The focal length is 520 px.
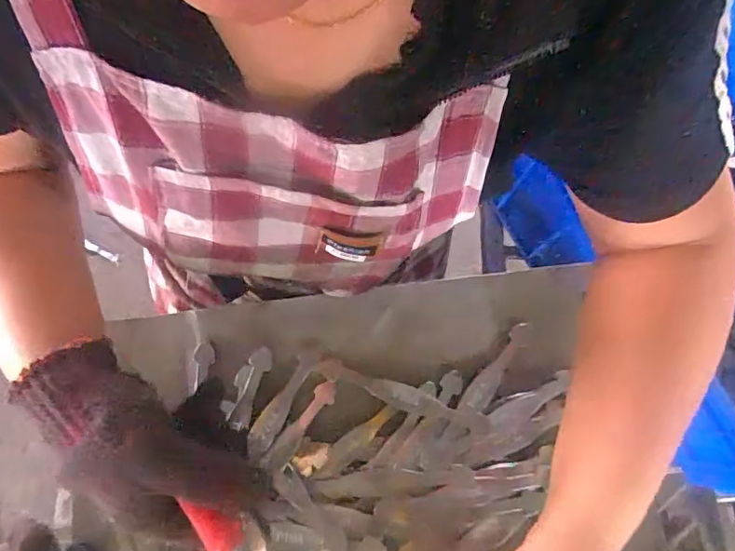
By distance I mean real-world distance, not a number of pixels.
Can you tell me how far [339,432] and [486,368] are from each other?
0.135m

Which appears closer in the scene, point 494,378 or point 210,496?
point 210,496

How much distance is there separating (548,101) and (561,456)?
216mm

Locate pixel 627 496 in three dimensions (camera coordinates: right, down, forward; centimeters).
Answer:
(14.3, 12.3, 29.4)

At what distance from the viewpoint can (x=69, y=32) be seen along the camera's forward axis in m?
0.220

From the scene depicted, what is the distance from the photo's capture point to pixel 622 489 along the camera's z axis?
0.967ft

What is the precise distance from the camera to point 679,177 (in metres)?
0.304

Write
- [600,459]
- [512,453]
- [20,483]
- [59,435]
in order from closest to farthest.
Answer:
[59,435] < [600,459] < [512,453] < [20,483]

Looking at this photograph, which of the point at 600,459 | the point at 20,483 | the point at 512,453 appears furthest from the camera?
the point at 20,483

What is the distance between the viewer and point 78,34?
0.724 feet

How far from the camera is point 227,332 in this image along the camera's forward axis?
0.437 m

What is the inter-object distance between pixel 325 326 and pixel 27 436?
3.859 ft

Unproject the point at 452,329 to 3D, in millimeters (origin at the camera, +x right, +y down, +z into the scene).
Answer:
(73, 46, 451)

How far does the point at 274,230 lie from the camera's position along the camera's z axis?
1.025 ft

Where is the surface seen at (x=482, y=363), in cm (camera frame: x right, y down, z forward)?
(9.7, 7.5, 44.3)

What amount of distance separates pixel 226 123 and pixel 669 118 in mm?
237

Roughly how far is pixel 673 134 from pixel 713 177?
0.128 ft

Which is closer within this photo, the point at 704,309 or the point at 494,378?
the point at 704,309

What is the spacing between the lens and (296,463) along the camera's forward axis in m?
0.414

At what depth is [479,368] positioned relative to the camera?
1.449 ft

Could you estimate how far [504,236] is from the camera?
2.377 feet

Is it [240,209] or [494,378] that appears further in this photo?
[494,378]

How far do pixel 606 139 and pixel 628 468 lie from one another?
19.0 cm
